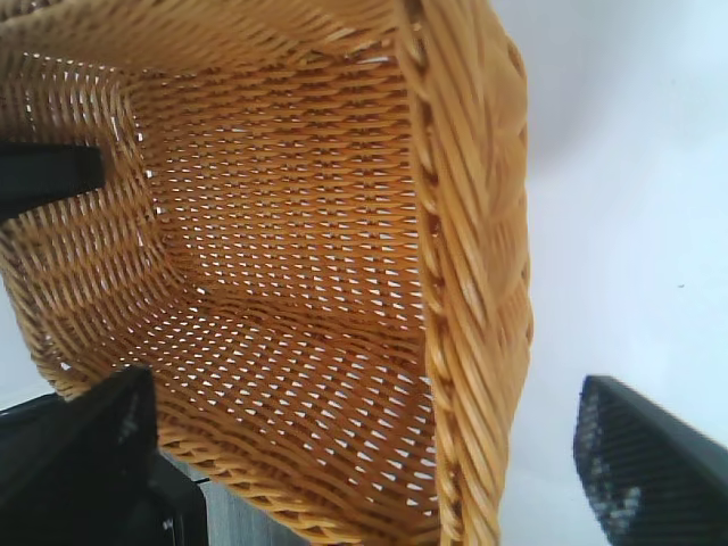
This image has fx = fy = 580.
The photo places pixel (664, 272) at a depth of 24.6 centimeters.
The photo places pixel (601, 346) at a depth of 26.8 centimeters.
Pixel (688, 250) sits 23.9 centimeters from the camera.
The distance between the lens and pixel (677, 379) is 25.0 centimeters.
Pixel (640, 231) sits 24.9 centimeters from the camera.
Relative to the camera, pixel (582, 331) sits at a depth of 27.2 centimeters.
